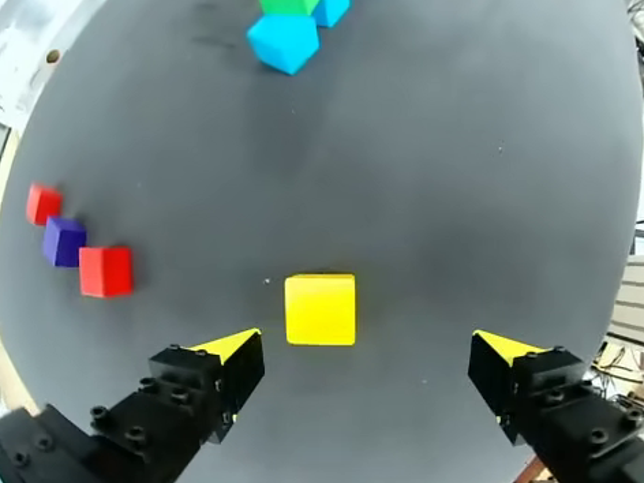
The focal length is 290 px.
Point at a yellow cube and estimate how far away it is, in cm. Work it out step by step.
Pixel: (319, 299)
Edges: (285, 309), (354, 309)
Size in the image = 354 - 285 = 69 px
Actual size ≈ 3.0 cm
Distance = focal length · actual size / size in the image = 290 · 3.0 / 69 = 12.6 cm
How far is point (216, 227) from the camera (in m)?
0.15
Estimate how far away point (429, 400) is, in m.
0.15
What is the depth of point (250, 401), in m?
0.14
